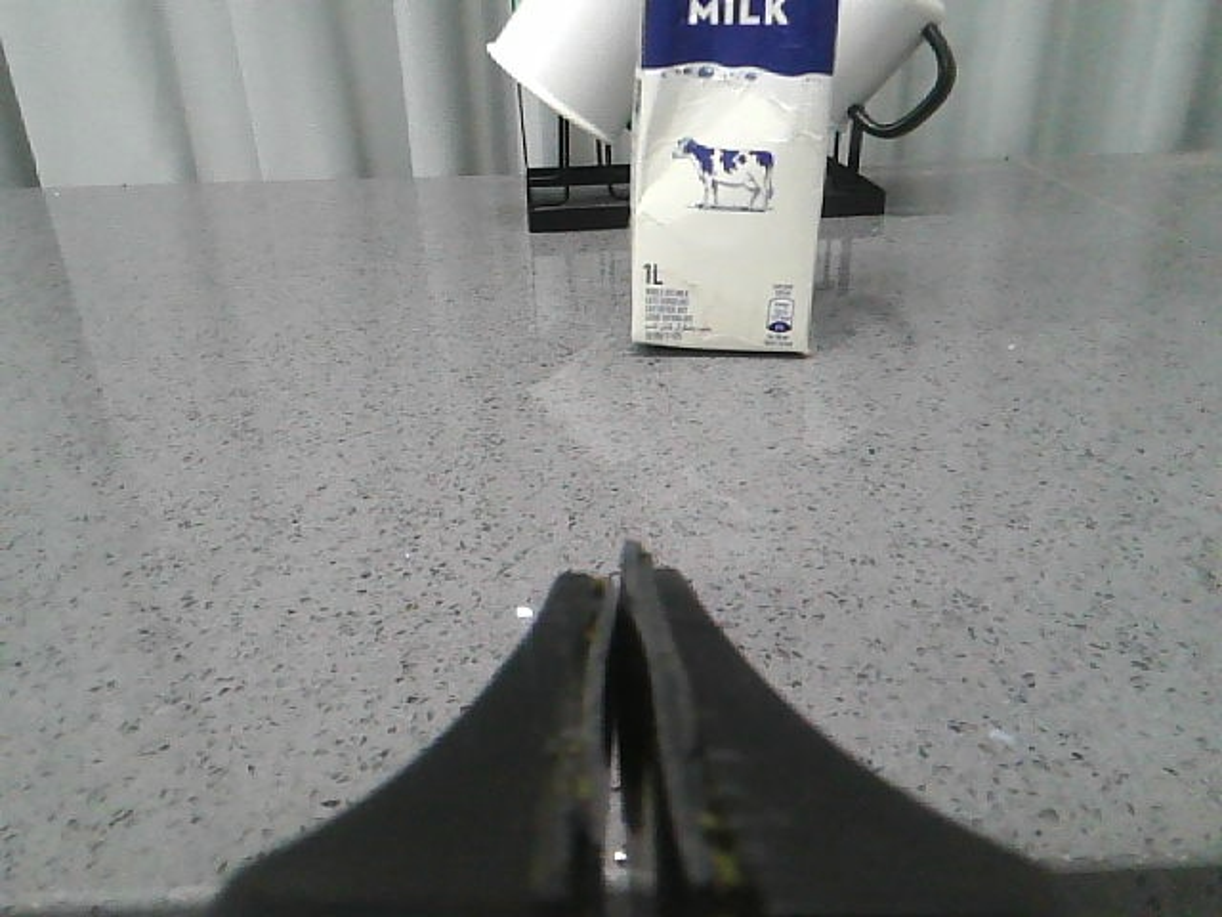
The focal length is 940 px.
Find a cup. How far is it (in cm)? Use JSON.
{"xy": [569, 48], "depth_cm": 50.5}
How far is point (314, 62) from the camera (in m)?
0.706
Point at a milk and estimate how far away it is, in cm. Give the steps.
Location: (732, 113)
Edge pixels: (632, 164), (821, 178)
Size in the image = √((821 − 632)² + (178 − 164)²) = 190 px
True size ≈ 7.1 cm
Depth = focal length × true size ÷ size in the image = 940 × 7.1 ÷ 190 = 35.1 cm
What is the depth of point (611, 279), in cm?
49.2
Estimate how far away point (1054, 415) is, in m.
0.337
